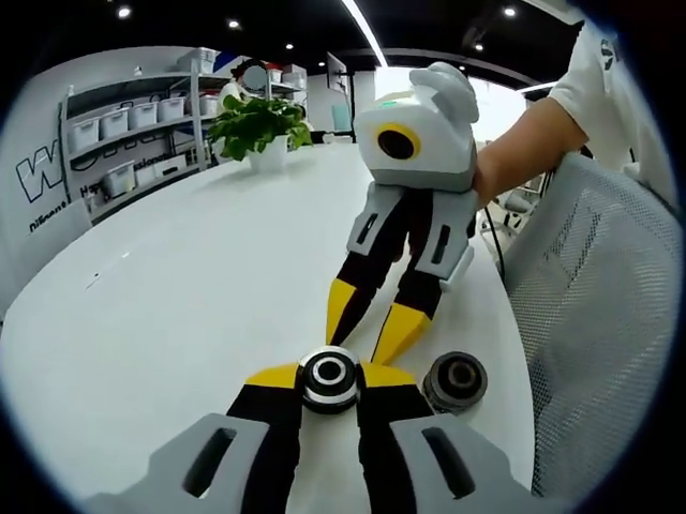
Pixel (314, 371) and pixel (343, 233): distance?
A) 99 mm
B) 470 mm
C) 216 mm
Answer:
C
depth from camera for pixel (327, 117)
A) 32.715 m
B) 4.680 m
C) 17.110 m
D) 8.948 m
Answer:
B
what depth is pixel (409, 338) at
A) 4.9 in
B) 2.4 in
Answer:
A
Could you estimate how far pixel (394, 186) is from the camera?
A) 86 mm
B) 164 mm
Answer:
B
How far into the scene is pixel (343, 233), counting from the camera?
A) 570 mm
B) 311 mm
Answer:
B
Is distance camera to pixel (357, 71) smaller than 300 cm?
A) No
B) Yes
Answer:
A
